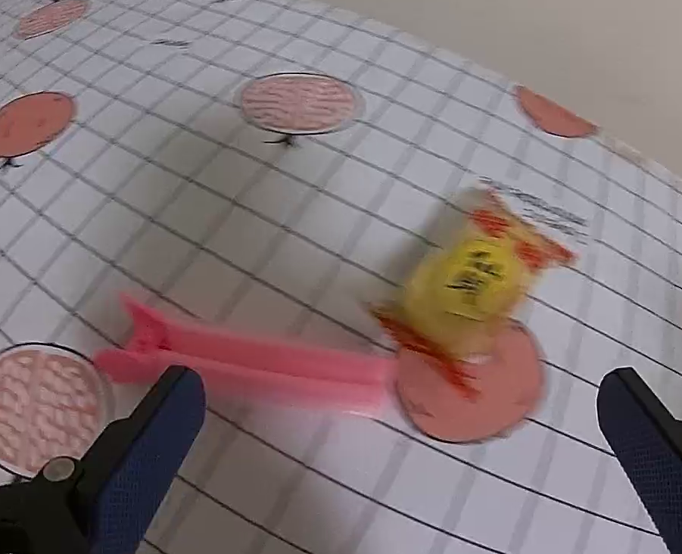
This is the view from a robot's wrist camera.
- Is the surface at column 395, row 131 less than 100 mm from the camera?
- No.
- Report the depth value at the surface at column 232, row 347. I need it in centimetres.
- Somewhere near 15.9 cm.
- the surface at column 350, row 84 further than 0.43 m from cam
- No.
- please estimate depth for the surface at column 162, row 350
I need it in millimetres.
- 157 mm.
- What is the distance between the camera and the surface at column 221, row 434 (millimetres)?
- Around 166 mm.
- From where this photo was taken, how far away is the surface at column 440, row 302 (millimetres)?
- 175 mm from the camera.
